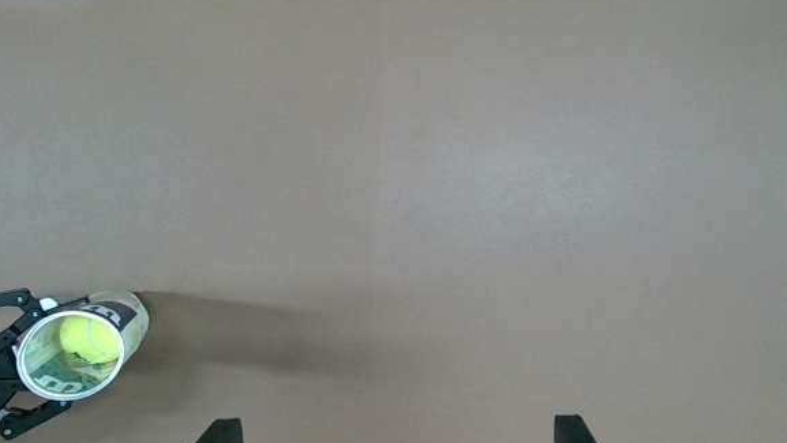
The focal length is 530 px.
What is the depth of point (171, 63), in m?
0.636
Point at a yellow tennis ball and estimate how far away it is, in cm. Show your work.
Pixel: (90, 341)
Opposite edges: (60, 330), (118, 350)
Size in pixels = sqrt((118 - 60)**2 + (350 - 330)**2) = 61 px
Physical size ~ 5.9 cm
Depth = focal length * physical size / size in pixels = 530 * 5.9 / 61 = 51.3 cm
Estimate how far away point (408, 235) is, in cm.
63.8
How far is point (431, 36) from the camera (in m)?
0.633
